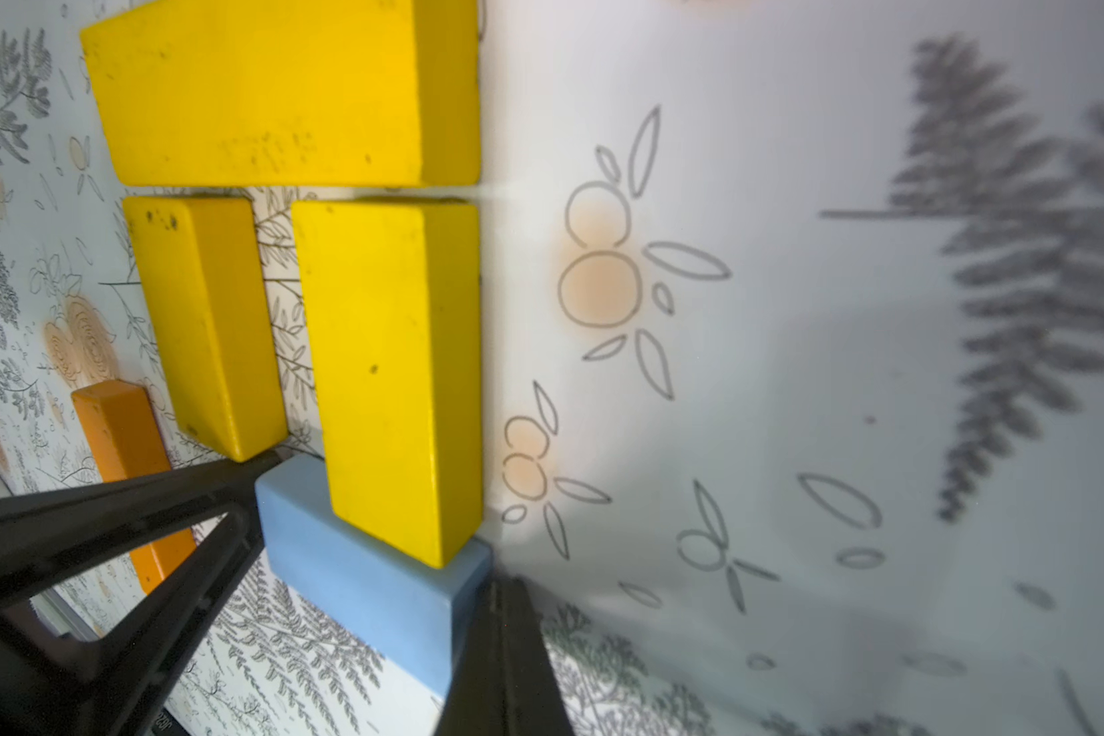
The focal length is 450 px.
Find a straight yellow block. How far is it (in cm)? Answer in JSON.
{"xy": [389, 258], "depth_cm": 6.8}
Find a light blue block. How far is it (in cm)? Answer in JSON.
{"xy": [402, 603], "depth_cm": 8.9}
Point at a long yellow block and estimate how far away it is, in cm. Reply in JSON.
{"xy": [295, 71], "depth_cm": 6.9}
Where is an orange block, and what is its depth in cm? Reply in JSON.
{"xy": [112, 405], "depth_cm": 15.7}
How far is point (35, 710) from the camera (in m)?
0.087
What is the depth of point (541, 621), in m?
0.095
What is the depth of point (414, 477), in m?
0.079
